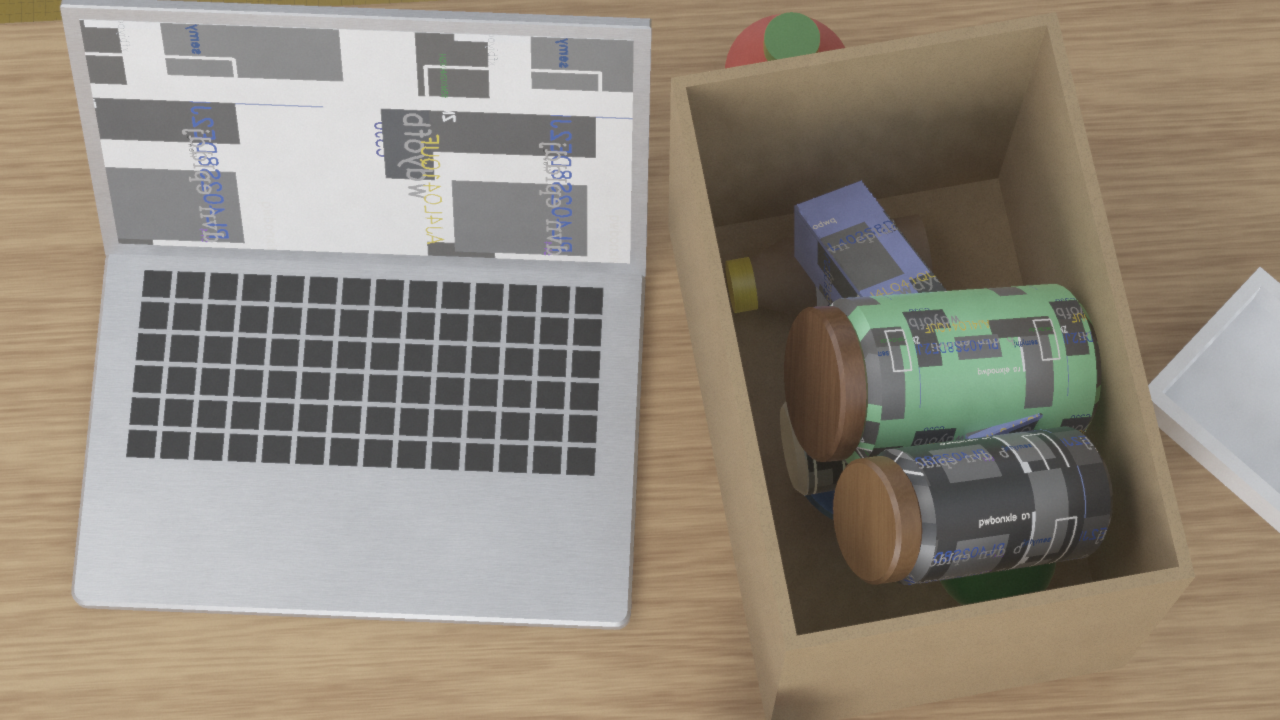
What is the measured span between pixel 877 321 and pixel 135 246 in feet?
1.507

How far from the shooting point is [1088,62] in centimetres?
170.8

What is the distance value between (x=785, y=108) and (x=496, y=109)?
160mm

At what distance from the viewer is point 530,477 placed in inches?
63.81

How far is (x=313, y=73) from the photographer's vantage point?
1.547 m

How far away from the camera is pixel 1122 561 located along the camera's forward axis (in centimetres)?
152.2

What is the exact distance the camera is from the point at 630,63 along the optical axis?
5.028 feet

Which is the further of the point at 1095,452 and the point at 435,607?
the point at 435,607

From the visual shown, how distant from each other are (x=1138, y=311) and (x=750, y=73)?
1.057 feet

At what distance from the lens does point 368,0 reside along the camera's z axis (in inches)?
96.78

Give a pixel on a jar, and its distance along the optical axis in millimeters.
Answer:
[972,506], 1401 millimeters

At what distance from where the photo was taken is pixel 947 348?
1449mm

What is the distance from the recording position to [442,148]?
158.6cm

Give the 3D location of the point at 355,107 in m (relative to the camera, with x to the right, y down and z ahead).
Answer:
(-0.154, -0.136, 1.565)

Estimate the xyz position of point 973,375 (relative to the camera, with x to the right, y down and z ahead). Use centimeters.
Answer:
(16.7, 0.8, 145.1)

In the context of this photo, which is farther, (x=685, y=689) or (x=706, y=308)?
(x=685, y=689)

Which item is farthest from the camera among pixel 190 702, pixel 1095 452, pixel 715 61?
pixel 715 61

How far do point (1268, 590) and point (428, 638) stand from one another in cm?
46.8
